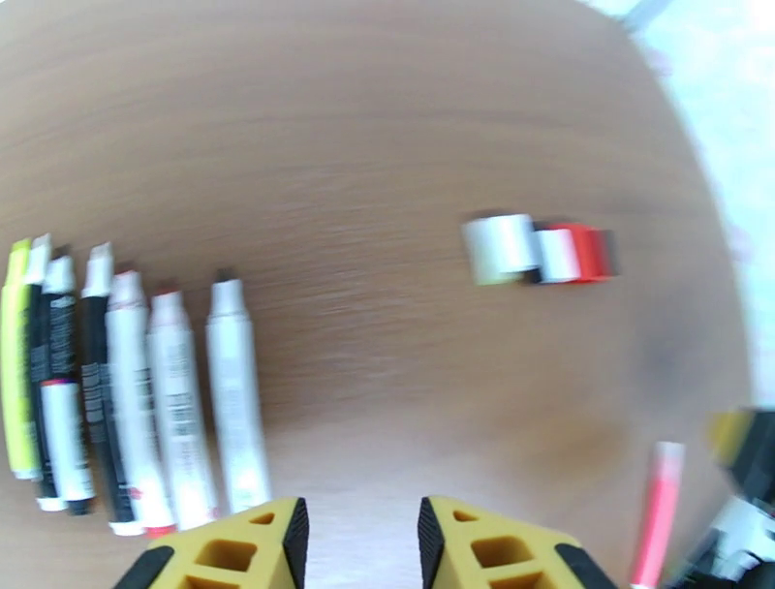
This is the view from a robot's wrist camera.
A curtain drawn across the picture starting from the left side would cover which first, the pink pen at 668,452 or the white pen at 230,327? the white pen
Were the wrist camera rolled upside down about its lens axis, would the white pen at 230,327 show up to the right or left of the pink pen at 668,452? right
